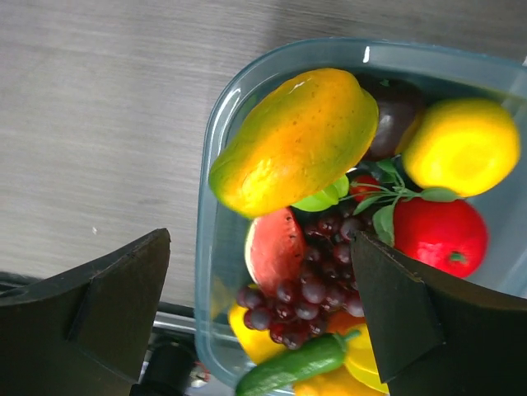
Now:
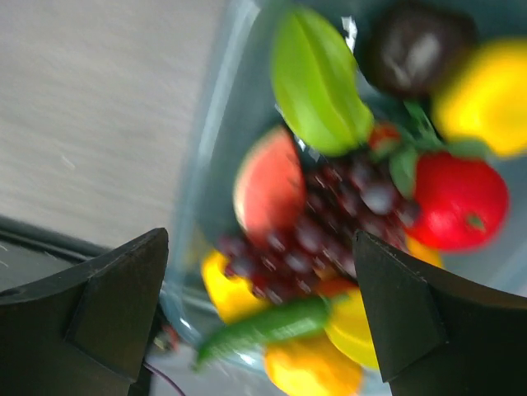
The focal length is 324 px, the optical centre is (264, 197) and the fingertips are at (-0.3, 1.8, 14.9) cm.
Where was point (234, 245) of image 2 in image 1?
[250, 299]
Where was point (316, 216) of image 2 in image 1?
[317, 266]
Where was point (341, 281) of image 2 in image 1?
[349, 320]
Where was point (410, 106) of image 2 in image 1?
[383, 165]
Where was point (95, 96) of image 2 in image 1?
[114, 175]
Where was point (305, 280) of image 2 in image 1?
[316, 323]
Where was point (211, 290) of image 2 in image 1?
[237, 335]
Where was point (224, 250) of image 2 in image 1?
[242, 303]
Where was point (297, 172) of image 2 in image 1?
[296, 229]
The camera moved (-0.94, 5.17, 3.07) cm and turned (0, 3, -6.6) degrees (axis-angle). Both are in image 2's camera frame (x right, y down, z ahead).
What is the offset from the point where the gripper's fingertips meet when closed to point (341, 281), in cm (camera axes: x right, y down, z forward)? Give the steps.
Same point in image 1: (349, 320)
Lens distortion: small
Corrected for the turn = (349, 320) rotated by (0, -3, 6.6) degrees = (317, 327)
Disparity in y = 327 - 281 = 46 px
Pixels from centre = 327 - 197 = 130 px
Depth = (focal length * move down - pixels from centre * move ahead) / disparity = (324 * 5.17 - 130 * 3.07) / 46 = (1675.08 - 399.1) / 46 = 1275.98 / 46 = 27.7 cm
Right of the camera = (x - centre x) * depth / focal length = (341 - 264) * 27.7 / 324 = 6.6 cm
Down from the camera = (y - centre y) * depth / focal length = (281 - 197) * 27.7 / 324 = 7.2 cm
From the fingertips = (right, down, depth) - fingertips = (6.6, 7.2, 27.7) - (-0.3, 1.8, 14.9) = (6.9, 5.4, 12.8) cm
Between the fingers? no
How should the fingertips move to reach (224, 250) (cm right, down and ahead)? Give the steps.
Same point in image 1: (242, 303)
Lens distortion: small
Corrected for the turn = (242, 303) rotated by (0, -3, 6.6) degrees = (213, 299)
Disparity in y = 299 - 250 = 49 px
Pixels from centre = 299 - 197 = 102 px
Depth = (focal length * move down - pixels from centre * move ahead) / disparity = (324 * 5.17 - 102 * 3.07) / 49 = (1675.08 - 313.14) / 49 = 1361.94 / 49 = 27.8 cm
Right of the camera = (x - centre x) * depth / focal length = (224 - 264) * 27.8 / 324 = -3.4 cm
Down from the camera = (y - centre y) * depth / focal length = (250 - 197) * 27.8 / 324 = 4.5 cm
From the fingertips = (right, down, depth) - fingertips = (-3.4, 4.5, 27.8) - (-0.3, 1.8, 14.9) = (-3.1, 2.7, 12.9) cm
Between the fingers? no
